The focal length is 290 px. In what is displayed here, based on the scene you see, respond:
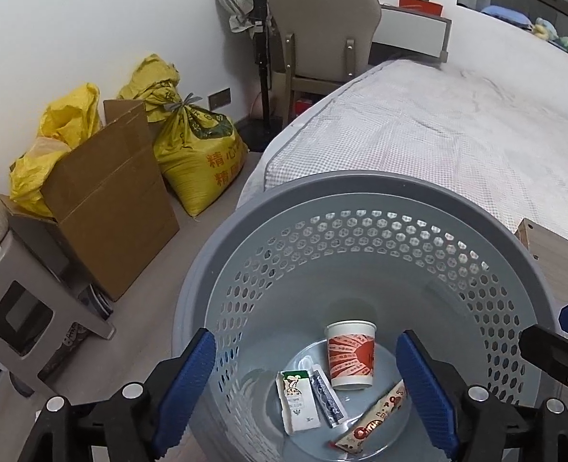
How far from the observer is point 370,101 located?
69.6 cm

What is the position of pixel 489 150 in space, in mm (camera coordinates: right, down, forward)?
(479, -205, 550)

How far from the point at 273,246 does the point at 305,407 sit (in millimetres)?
212

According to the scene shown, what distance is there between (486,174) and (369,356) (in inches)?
16.85

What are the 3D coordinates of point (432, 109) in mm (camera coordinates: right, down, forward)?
(403, -350, 693)

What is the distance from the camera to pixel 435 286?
0.273 metres

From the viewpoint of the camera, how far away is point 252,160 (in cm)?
144.3

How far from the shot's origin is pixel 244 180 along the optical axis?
1354 mm

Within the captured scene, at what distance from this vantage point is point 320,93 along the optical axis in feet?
3.976

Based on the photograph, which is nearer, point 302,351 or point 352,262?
point 352,262

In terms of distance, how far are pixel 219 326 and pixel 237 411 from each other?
6.2 centimetres

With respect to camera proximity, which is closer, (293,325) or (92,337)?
(293,325)

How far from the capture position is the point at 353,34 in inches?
37.23

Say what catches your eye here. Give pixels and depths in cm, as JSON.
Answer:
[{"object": "grey perforated basket", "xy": [355, 193], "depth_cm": 25.2}]

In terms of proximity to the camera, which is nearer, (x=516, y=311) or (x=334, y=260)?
(x=516, y=311)

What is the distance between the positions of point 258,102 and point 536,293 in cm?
166.8

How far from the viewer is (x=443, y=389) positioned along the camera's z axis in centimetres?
6.6

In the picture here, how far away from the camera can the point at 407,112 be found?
25.99 inches
